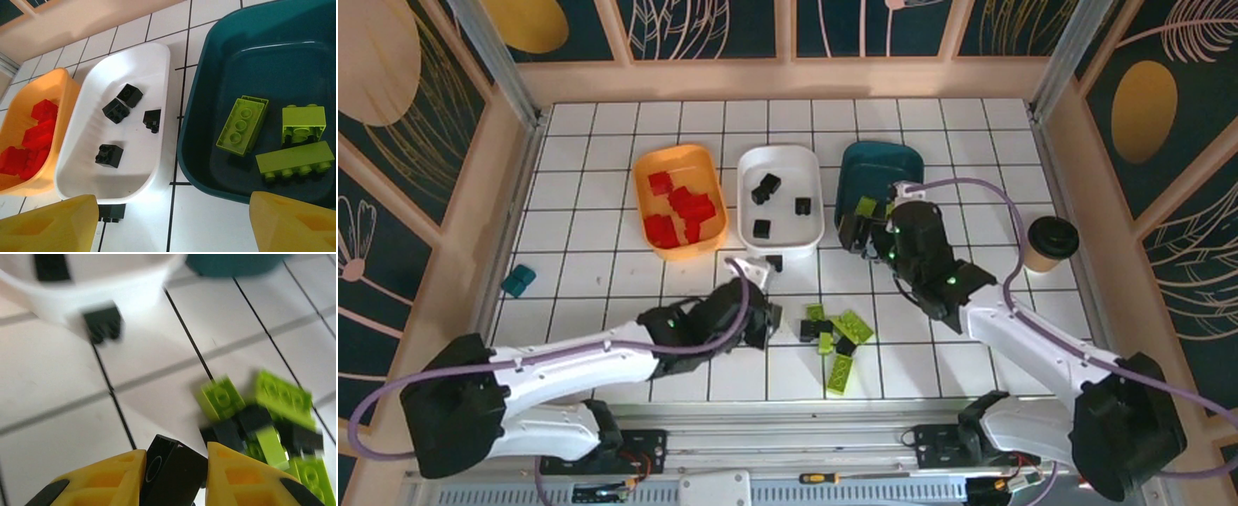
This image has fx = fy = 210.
Tell me if the dark teal tray seen at (294, 57) is further right than the fingers.

Yes

Checking alignment with the white tray seen at (142, 173): does the arm go left or right?

Left

To aim straight at the dark teal tray seen at (294, 57), how far up or down in the end effector's frame should the gripper travel, in cm? Roughly is fine.

3 cm up

